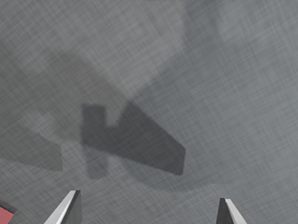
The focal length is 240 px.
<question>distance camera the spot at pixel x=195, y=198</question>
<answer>Its depth is about 5.7 inches.</answer>
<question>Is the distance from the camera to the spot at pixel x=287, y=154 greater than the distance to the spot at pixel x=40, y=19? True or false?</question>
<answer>true</answer>
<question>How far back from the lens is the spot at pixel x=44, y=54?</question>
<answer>4.5 inches, roughly.</answer>
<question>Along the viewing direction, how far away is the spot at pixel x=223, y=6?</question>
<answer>I'd say 4.1 inches.</answer>
